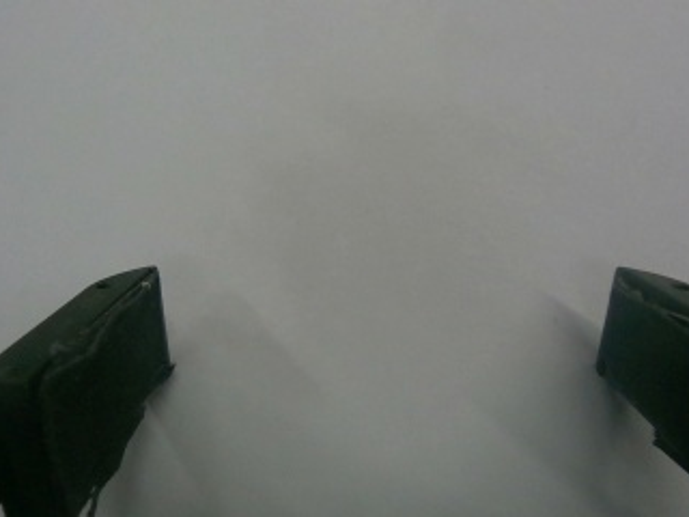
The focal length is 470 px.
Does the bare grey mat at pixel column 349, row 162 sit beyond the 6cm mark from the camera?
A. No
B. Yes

B

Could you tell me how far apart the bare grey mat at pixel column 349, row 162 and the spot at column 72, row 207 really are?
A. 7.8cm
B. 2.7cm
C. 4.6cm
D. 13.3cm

A

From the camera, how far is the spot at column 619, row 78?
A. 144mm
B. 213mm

A

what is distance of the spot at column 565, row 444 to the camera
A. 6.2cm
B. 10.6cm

B

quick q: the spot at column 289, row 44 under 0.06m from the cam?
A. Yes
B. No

B

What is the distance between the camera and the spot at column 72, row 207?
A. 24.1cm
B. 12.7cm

B

